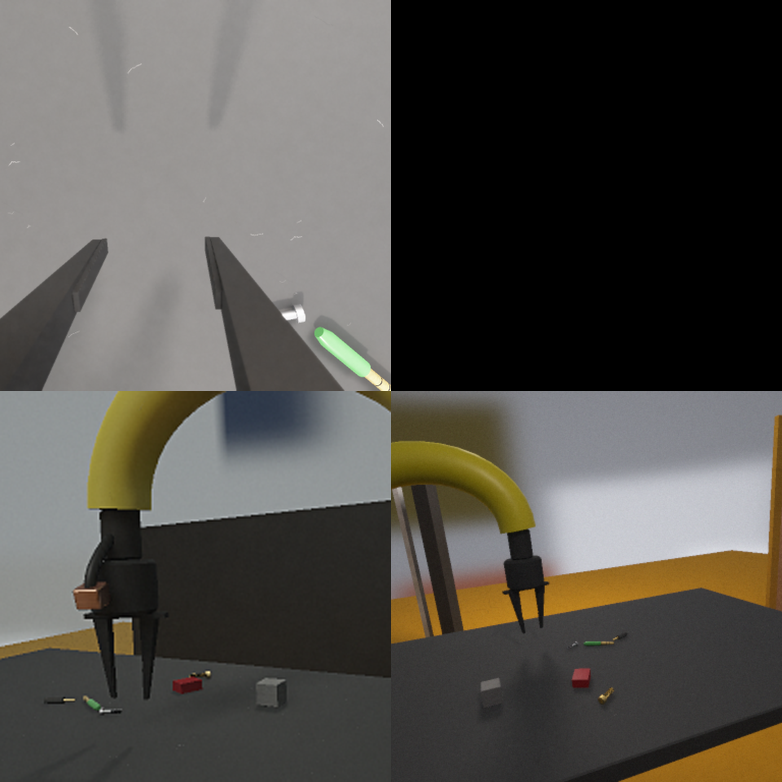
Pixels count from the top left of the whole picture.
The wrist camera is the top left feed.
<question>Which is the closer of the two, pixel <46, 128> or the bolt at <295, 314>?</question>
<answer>pixel <46, 128></answer>
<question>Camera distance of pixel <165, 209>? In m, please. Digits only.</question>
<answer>0.168</answer>
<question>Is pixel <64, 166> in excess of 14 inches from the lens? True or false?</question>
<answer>false</answer>
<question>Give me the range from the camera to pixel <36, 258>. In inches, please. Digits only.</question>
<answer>6.7</answer>
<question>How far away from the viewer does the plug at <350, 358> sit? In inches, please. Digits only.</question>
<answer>7.4</answer>
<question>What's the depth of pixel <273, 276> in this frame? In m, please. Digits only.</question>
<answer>0.182</answer>
